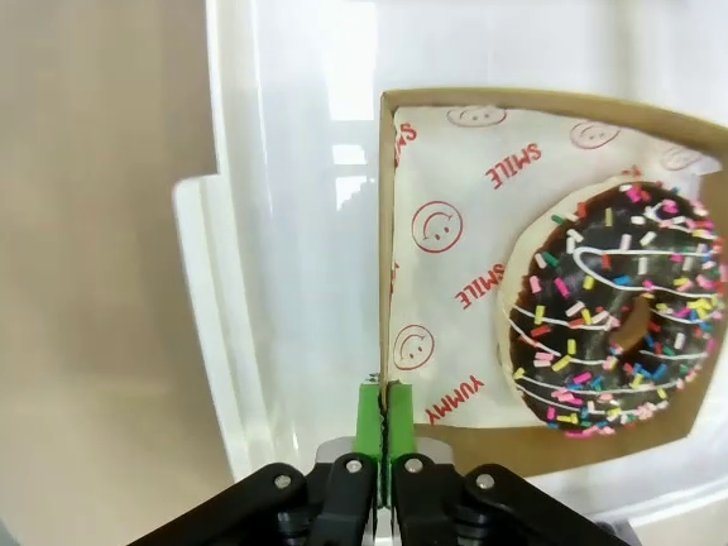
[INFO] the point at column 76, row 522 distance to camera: 227 millimeters
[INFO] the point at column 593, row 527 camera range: 74 millimeters
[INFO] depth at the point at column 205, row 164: 160 millimeters
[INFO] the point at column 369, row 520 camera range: 84 millimeters
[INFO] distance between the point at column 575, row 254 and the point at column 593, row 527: 82 millimeters
